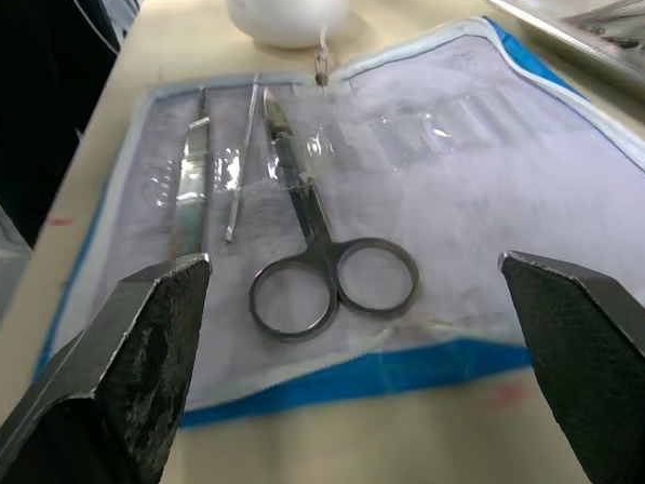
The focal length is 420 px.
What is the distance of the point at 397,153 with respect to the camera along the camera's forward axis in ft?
0.47

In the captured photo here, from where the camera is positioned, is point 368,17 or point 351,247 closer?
point 351,247

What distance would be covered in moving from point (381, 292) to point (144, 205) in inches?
3.41

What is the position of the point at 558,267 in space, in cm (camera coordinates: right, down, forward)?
(4.6, 0.5, 8.4)

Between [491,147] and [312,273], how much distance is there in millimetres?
75

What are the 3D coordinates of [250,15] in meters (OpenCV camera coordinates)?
(-0.040, -0.124, 0.230)

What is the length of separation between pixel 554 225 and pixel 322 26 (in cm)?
16.9

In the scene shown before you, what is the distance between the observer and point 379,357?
0.10 metres

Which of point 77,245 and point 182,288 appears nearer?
point 182,288

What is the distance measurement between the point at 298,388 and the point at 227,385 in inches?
0.63

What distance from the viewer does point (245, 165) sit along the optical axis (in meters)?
0.15

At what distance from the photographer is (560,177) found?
0.13m

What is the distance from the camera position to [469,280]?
104 millimetres

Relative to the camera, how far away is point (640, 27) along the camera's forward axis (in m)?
0.20

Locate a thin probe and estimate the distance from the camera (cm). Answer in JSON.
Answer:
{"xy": [242, 157], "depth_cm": 15.5}

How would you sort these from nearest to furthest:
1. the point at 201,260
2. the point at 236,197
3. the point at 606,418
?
1. the point at 606,418
2. the point at 201,260
3. the point at 236,197

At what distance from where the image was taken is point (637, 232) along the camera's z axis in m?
0.11

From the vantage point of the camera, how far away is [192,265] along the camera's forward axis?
0.09 metres
